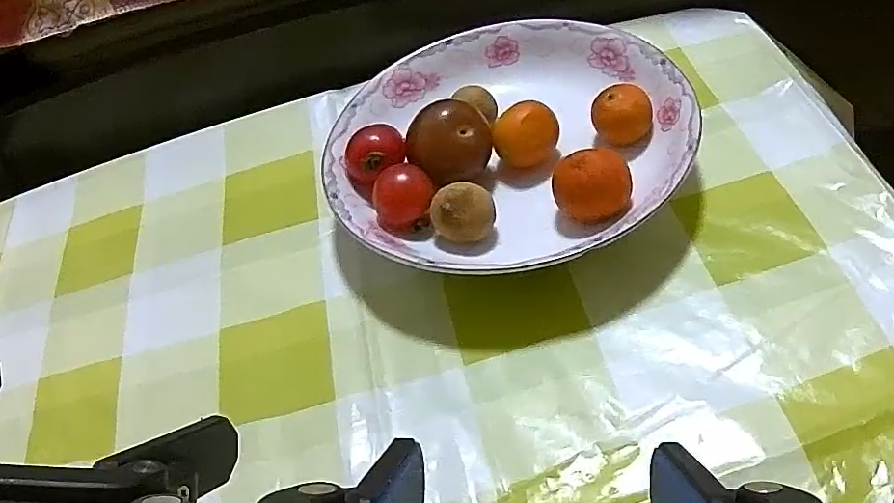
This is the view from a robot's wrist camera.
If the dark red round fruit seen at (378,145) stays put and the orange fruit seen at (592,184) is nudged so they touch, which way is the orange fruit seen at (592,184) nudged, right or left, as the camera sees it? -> Left
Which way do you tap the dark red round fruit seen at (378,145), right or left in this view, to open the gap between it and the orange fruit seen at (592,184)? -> Left
